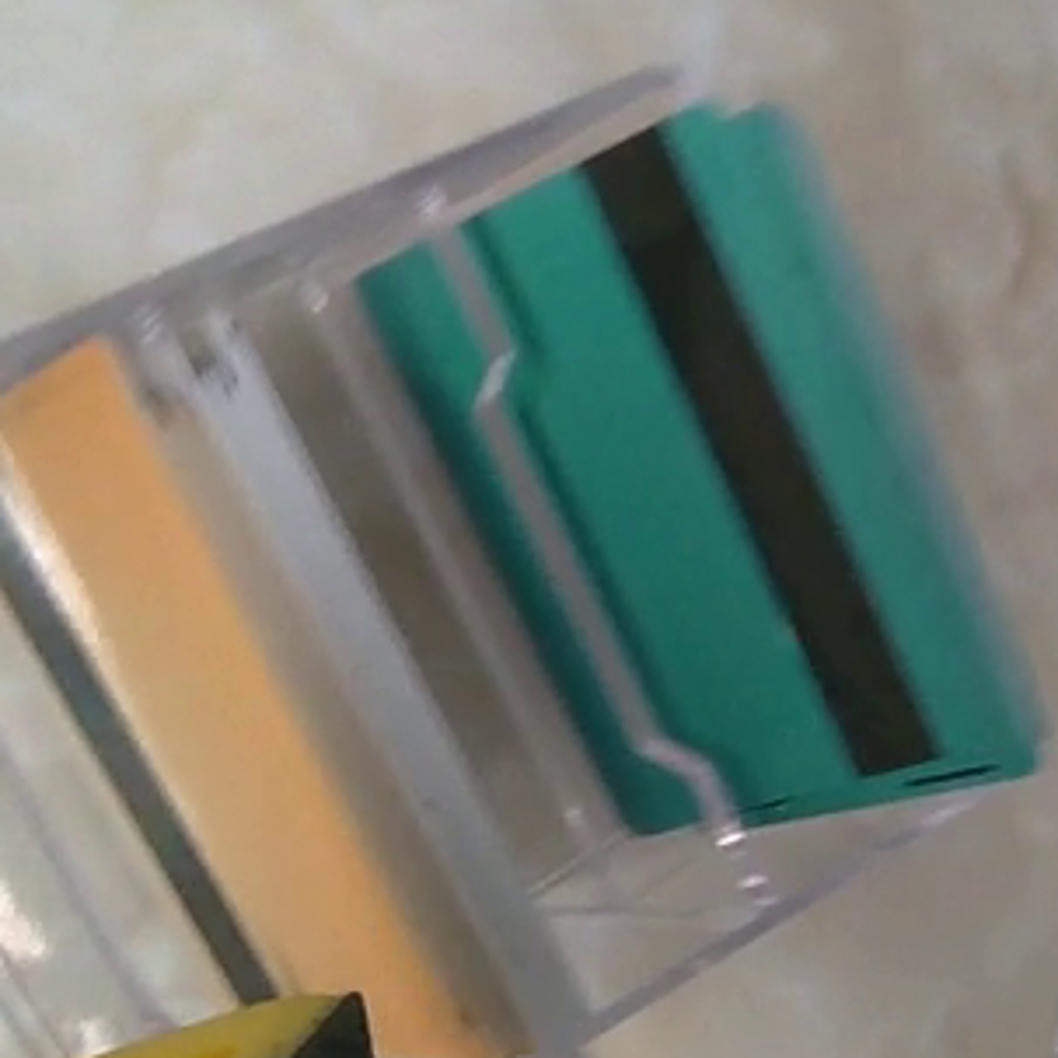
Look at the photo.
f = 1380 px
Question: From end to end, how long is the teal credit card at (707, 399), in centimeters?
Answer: ~9 cm

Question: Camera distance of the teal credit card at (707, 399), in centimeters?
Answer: ~17 cm

